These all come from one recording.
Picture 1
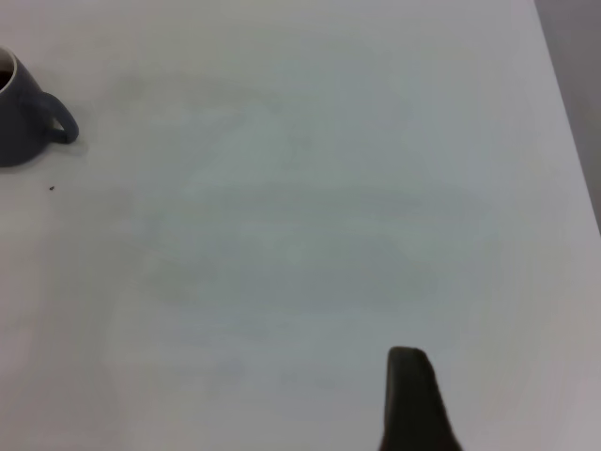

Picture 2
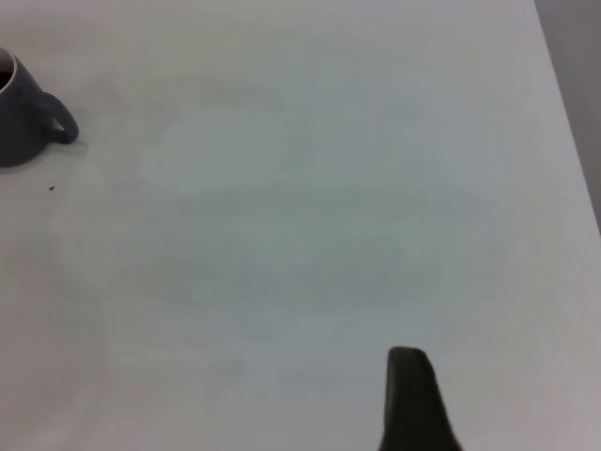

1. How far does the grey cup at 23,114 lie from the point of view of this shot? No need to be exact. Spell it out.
fifty-four centimetres
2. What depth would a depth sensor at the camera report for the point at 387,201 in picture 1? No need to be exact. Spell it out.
fifty-six centimetres
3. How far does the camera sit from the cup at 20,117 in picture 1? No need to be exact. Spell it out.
fifty-four centimetres
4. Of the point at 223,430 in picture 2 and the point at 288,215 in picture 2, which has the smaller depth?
the point at 223,430 in picture 2
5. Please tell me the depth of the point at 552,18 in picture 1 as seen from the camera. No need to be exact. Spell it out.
seventy-nine centimetres
